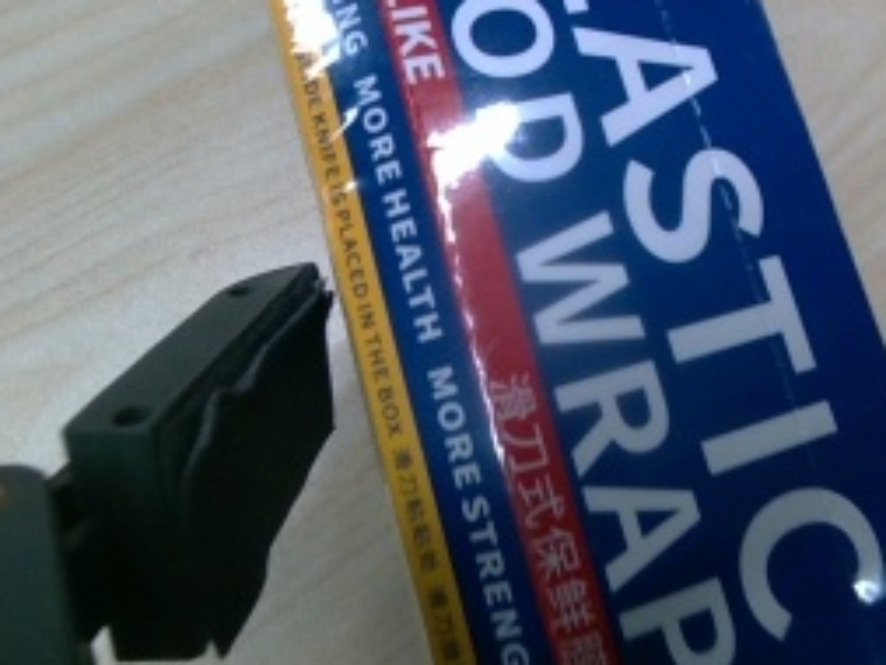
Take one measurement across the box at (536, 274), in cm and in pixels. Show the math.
Actual span: about 4.8 cm
Endpoints: (349, 324), (827, 199)
Span in the image = sqrt((827 - 349)^2 + (324 - 199)^2) = 494 px
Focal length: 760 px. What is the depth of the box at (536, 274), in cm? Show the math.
Distance from the camera = focal length * actual span / span in the image = 760 * 4.8 / 494 = 7.4 cm
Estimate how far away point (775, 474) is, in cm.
6.9
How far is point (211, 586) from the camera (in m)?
0.064
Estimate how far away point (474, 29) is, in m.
0.073
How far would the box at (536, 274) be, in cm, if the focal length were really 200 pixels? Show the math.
Distance from the camera = focal length * actual span / span in the image = 200 * 4.8 / 494 = 1.9 cm
